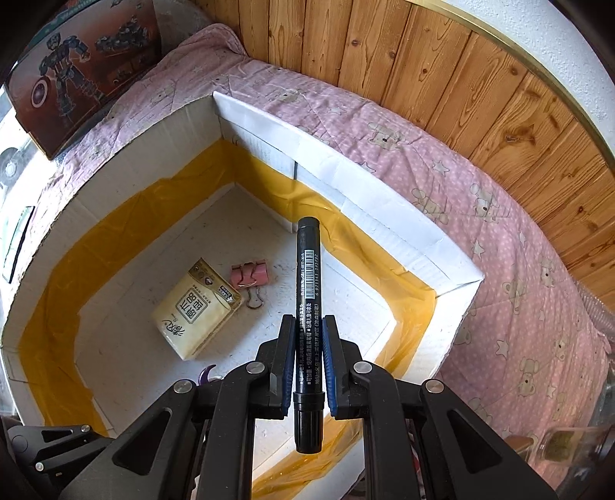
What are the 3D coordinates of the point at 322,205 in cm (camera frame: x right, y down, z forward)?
(1.0, -3.8, 16.0)

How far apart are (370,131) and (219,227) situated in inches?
9.84

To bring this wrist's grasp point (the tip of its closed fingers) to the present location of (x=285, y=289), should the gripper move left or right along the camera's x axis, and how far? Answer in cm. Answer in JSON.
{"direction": "left", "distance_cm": 2.0}

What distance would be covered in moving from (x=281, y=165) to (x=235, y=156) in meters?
0.066

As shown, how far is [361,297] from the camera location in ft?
0.690

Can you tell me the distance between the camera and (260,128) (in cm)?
13.7

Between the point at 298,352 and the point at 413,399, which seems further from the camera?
the point at 298,352

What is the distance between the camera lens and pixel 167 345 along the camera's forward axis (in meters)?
0.182

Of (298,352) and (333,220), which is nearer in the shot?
(298,352)

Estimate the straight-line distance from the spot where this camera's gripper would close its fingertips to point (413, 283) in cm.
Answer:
7.4

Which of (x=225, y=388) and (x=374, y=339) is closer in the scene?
(x=225, y=388)

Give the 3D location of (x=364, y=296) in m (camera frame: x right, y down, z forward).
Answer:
(0.052, 0.033, 0.210)

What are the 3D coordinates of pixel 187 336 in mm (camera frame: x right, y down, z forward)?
(-95, 60, 164)

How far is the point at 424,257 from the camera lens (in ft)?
0.395

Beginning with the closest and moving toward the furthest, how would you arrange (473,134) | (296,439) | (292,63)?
(296,439)
(473,134)
(292,63)

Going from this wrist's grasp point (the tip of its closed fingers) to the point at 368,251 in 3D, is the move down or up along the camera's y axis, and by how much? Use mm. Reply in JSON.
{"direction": "up", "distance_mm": 43}

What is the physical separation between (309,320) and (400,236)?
0.217 ft

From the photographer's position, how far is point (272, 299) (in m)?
0.206

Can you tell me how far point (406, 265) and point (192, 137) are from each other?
0.187 metres

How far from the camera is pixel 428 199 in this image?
0.862 feet

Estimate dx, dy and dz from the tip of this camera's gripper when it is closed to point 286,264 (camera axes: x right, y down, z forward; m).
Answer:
(-0.021, -0.033, 0.089)

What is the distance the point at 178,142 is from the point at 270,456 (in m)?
0.274

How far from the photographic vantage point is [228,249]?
0.220 metres

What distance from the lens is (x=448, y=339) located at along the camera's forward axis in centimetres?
8.9

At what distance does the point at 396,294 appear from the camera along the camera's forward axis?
17.0cm

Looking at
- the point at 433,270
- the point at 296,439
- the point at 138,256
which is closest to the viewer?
the point at 296,439

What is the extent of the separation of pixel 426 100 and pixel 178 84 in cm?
47.6
